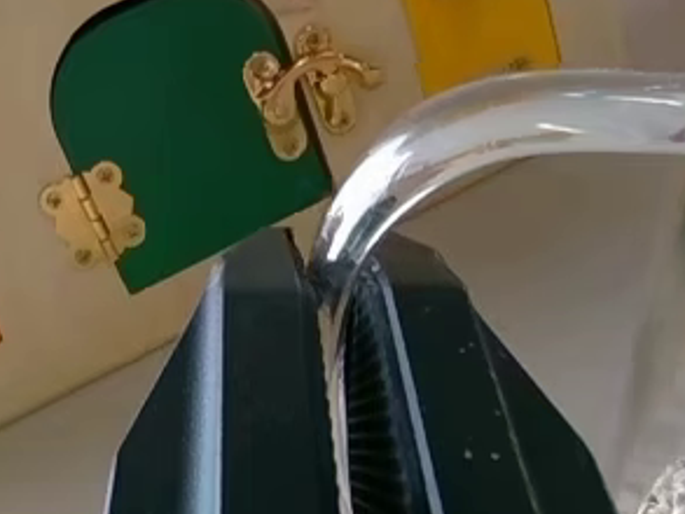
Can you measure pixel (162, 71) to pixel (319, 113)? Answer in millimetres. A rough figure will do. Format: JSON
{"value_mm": 47}
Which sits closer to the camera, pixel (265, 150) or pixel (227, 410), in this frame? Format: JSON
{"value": "pixel (227, 410)"}
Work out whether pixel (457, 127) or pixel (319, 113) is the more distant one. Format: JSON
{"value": "pixel (319, 113)"}
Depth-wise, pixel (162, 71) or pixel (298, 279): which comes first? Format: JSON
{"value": "pixel (298, 279)"}
